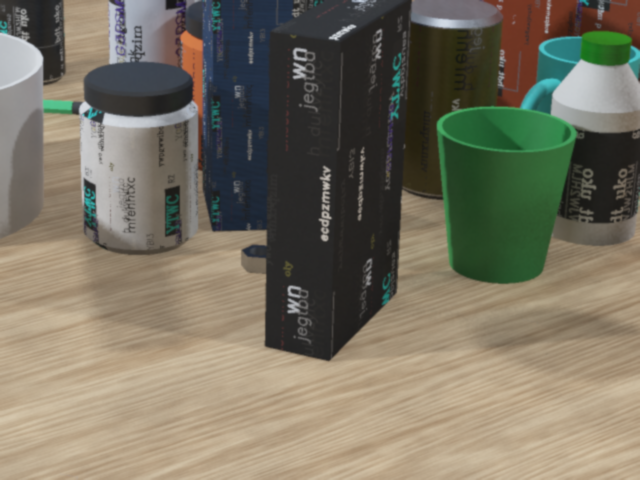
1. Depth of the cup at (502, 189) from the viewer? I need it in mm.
roughly 950 mm
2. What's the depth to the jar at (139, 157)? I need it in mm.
roughly 976 mm
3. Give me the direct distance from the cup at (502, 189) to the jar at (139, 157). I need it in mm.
roughly 211 mm
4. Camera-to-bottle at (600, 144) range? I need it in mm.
roughly 1014 mm
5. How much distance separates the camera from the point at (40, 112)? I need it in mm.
roughly 1042 mm
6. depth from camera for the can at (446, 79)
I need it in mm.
roughly 1068 mm
